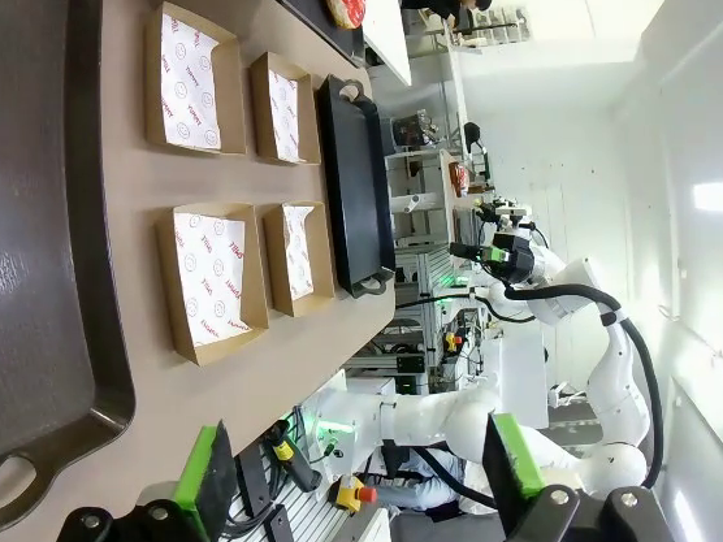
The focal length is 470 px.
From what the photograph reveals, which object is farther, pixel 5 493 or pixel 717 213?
pixel 717 213

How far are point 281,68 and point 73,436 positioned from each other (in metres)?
0.54

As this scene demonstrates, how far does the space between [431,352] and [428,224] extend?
0.80m

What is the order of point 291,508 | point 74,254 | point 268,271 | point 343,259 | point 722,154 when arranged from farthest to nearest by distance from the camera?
point 722,154
point 291,508
point 343,259
point 268,271
point 74,254

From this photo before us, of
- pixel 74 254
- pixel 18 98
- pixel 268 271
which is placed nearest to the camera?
pixel 18 98

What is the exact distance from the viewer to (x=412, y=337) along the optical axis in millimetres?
2524

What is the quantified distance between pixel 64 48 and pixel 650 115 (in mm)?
4499

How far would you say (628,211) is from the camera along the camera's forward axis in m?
3.97

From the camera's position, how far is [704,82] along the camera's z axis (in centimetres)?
258.0

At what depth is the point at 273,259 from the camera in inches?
22.76

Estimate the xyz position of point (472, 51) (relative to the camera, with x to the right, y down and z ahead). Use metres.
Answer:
(1.015, -1.994, 3.882)

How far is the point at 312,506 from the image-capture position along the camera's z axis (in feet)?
3.04

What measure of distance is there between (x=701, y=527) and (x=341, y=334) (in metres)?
3.69

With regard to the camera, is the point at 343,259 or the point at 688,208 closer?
the point at 343,259

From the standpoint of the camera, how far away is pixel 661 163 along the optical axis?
3.51 metres

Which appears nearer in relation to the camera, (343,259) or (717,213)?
(343,259)

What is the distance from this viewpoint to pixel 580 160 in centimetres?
398.3

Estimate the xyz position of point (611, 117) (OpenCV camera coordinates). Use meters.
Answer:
(2.325, -1.425, 3.788)

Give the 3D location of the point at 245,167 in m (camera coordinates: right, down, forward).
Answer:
(-0.139, -0.125, 0.542)

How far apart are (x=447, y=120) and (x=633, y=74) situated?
6.182 ft

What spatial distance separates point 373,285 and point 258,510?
18.94 inches

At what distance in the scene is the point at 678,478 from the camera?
3107 millimetres

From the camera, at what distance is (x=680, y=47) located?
2.80m
